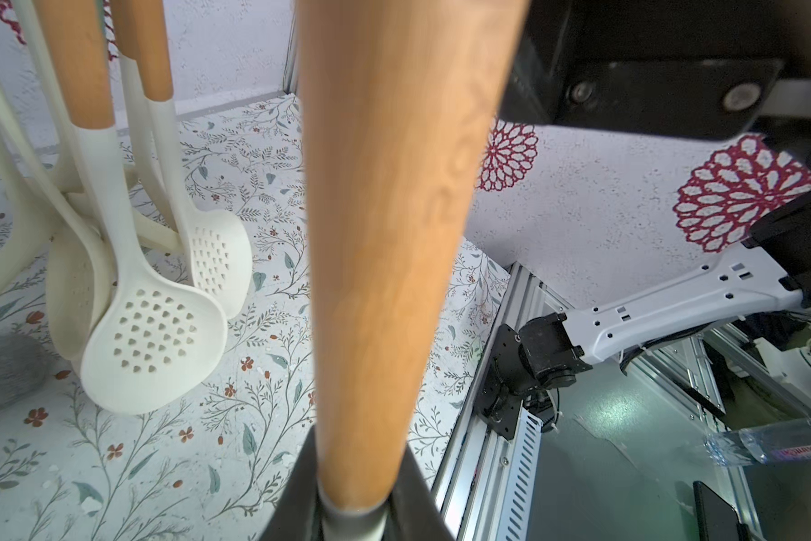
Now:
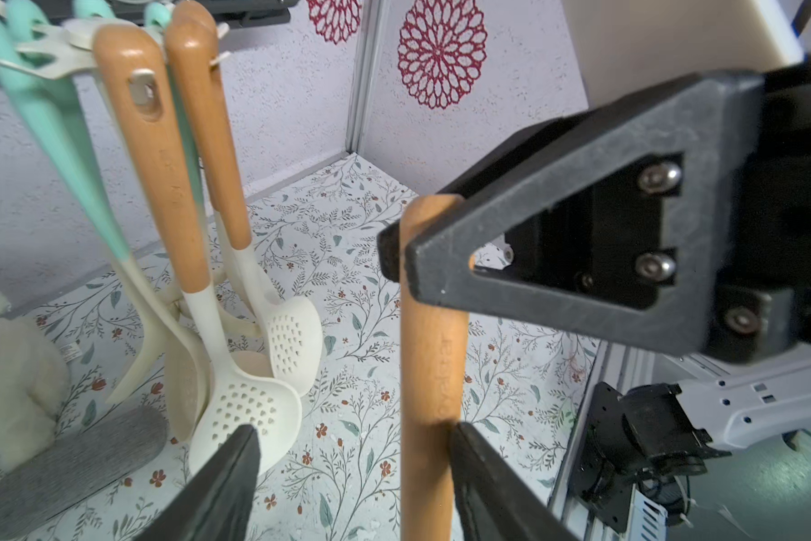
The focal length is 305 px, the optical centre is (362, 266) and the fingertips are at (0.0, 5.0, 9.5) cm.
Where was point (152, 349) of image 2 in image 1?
[27, 241]
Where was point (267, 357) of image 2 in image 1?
[186, 272]
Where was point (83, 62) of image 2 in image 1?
out of view
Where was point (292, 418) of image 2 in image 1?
[216, 340]
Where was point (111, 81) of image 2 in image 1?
out of view
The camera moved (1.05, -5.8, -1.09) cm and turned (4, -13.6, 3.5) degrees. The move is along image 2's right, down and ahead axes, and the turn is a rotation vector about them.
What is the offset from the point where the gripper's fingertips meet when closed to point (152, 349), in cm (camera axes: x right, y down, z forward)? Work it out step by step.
In image 1: (27, 241)
Lens distortion: small, but non-square pixels can throw off triangulation
Depth by eye ≈ 27.1 cm
Right of the camera ≈ -18.5 cm
Down from the camera ≈ 6.9 cm
Offset = (right, down, depth) − fingertips = (-18.5, 6.9, 27.1) − (0.0, 5.0, 9.5) = (-18.5, 1.9, 17.6) cm
Would closing now pinch that exact spot? no
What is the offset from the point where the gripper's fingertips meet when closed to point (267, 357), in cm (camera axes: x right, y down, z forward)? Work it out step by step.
In image 1: (186, 272)
Lens distortion: small, but non-square pixels can throw off triangulation
Depth by eye ≈ 32.7 cm
Right of the camera ≈ -10.1 cm
Down from the camera ≈ 9.2 cm
Offset = (right, down, depth) − fingertips = (-10.1, 9.2, 32.7) − (0.0, 5.0, 9.5) = (-10.1, 4.2, 23.2) cm
Would closing now pinch that exact spot? no
